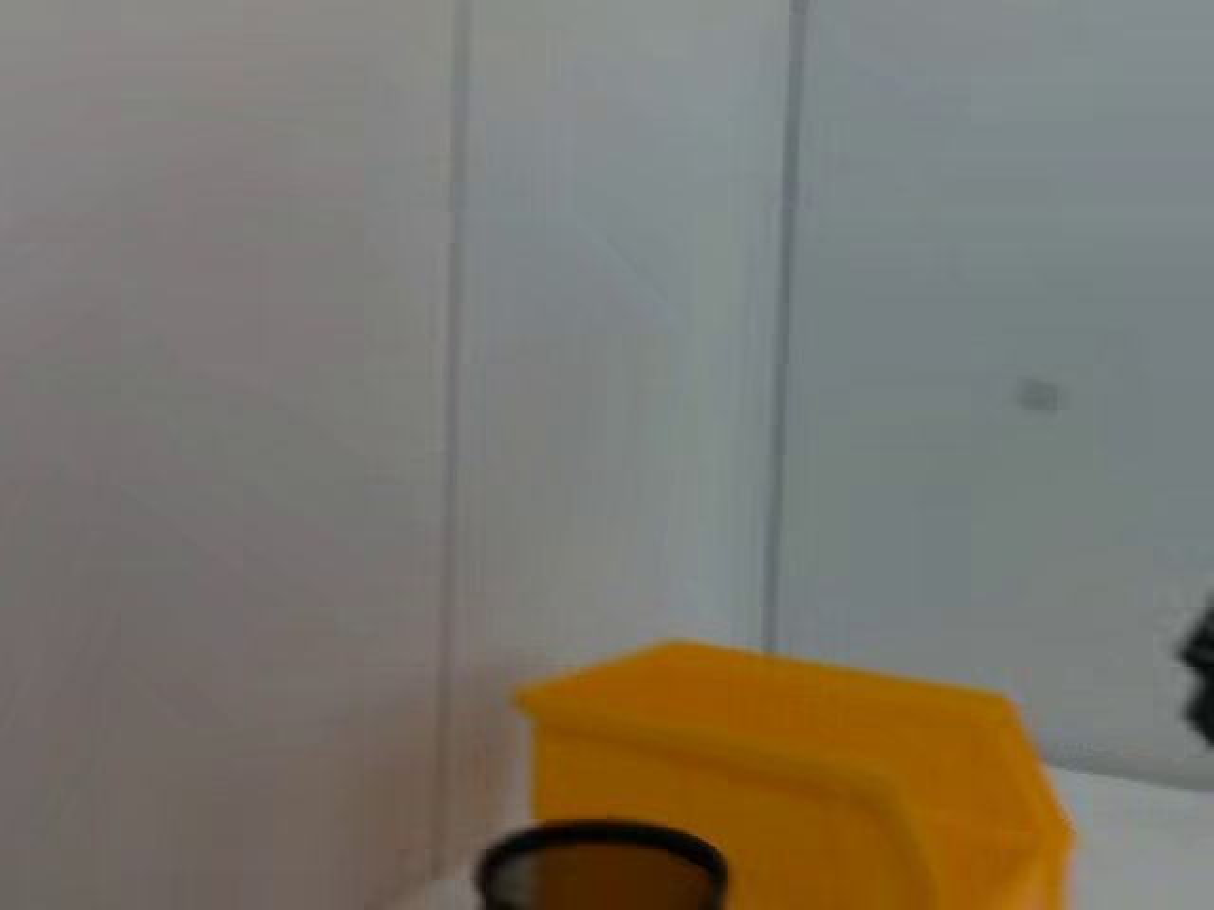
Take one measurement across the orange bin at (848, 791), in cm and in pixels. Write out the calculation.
Actual size ≈ 23.8 cm
Opposite edges: (535, 746), (1070, 836)
Apparent size = √((1070 − 535)² + (836 − 746)²) = 543 px
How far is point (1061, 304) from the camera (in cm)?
81.4
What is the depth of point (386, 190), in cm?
53.6
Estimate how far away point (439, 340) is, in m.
0.57
